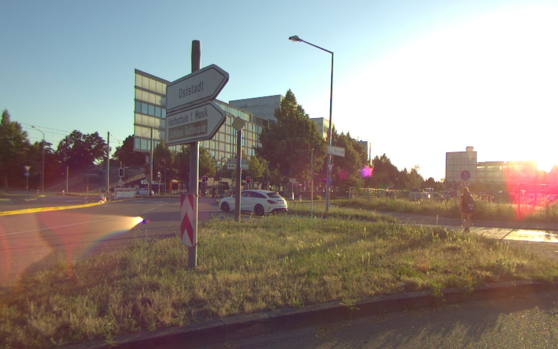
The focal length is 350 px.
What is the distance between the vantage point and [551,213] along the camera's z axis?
1948cm

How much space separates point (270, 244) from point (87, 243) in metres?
4.46

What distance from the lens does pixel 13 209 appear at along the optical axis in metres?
14.1

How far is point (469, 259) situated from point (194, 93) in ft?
18.7

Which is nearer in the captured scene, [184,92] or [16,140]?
[184,92]

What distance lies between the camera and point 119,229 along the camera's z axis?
10.5 meters

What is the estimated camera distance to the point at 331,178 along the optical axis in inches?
2585

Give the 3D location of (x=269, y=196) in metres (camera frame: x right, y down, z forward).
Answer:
(-0.53, 1.18, 19.54)

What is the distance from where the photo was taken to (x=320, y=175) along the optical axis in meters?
62.1

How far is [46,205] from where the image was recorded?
1711cm

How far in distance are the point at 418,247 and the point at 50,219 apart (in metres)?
11.8

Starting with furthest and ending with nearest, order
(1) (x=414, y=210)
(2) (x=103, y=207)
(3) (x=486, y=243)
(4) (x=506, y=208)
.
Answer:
1. (1) (x=414, y=210)
2. (4) (x=506, y=208)
3. (2) (x=103, y=207)
4. (3) (x=486, y=243)

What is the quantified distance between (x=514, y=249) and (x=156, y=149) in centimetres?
7414

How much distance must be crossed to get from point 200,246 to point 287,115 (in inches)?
1700

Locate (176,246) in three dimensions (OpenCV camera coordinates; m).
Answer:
(-2.02, 1.36, 6.88)

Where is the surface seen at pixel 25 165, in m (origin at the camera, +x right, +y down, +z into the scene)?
(-34.28, -1.12, 46.98)

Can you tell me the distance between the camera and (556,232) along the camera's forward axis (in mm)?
13894

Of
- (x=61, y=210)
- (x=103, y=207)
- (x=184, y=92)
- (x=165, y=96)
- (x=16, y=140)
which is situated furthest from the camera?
(x=16, y=140)

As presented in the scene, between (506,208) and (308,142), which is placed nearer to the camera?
(506,208)

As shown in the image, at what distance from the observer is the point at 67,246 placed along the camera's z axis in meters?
7.68

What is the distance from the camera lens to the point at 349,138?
7696 cm

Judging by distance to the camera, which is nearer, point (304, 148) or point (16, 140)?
point (304, 148)

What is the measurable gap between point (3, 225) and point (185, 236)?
26.7ft
